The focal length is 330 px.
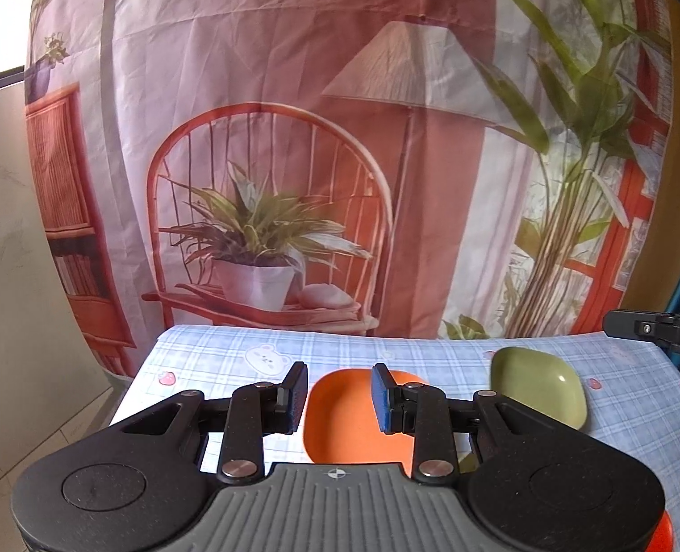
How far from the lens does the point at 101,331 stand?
2.181 feet

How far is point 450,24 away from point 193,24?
361 millimetres

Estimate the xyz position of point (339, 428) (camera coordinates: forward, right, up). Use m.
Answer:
(0.348, -0.001, -0.170)

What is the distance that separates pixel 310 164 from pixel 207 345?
11.82 inches

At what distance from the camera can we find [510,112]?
394mm

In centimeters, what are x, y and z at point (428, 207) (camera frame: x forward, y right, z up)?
(48.2, 13.2, 10.4)

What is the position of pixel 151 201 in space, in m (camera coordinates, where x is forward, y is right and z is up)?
(0.500, -0.324, 0.131)

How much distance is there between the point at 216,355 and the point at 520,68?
0.599m

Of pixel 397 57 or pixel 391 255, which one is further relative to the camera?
pixel 391 255

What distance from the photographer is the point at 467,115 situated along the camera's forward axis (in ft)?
1.327

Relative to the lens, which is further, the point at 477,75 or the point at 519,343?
the point at 519,343

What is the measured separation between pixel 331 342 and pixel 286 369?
88 millimetres

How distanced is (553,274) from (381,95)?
16.71 inches

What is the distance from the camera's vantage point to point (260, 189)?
1.576 feet

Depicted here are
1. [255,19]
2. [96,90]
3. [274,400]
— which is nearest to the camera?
[274,400]

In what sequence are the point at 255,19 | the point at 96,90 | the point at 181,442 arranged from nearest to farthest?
the point at 181,442 → the point at 255,19 → the point at 96,90

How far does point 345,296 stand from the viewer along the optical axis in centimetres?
57.2

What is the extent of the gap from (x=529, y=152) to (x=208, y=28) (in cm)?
50.5

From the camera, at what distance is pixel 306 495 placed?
0.166 feet

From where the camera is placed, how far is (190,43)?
0.366 metres

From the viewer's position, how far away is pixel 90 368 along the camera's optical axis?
781mm

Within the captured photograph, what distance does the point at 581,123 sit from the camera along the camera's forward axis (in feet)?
1.247
